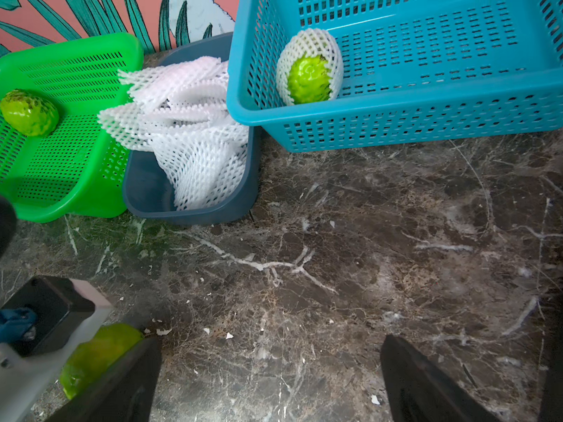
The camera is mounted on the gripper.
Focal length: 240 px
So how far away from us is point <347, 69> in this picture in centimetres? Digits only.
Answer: 33.9
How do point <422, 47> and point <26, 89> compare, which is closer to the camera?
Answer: point <422, 47>
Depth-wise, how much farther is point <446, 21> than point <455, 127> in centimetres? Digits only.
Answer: 8.1
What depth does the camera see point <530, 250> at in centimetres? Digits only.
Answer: 23.0
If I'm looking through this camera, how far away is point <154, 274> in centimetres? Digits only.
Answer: 29.9
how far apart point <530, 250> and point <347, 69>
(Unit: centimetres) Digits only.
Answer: 27.7
